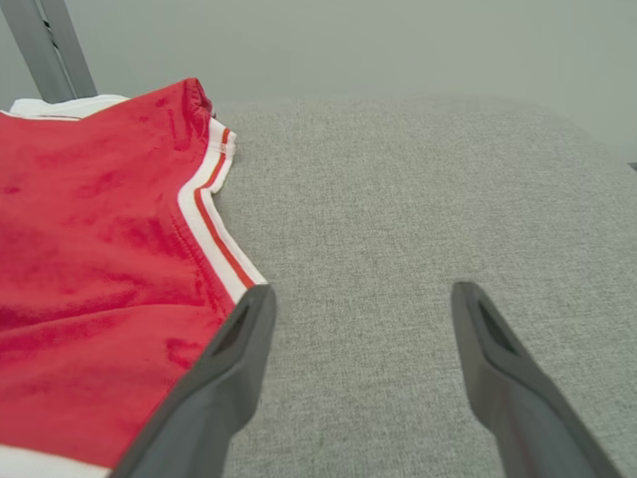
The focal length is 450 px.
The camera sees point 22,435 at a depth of 5.4 in.
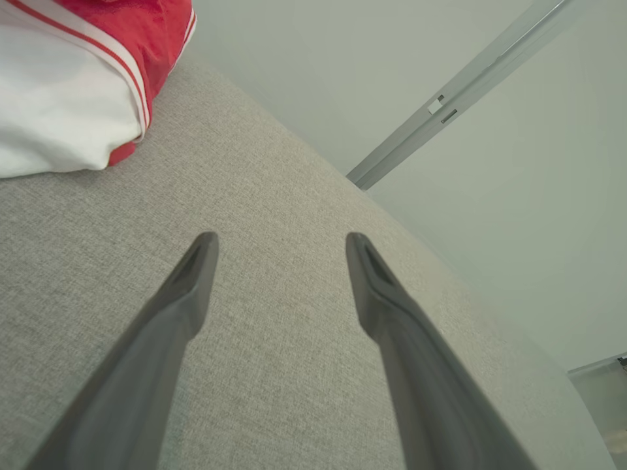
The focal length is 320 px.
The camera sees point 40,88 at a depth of 5.2 in.
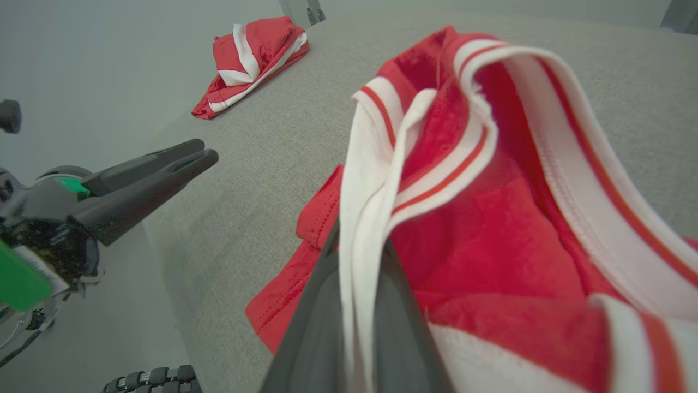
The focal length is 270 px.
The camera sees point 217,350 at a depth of 7.0 in.
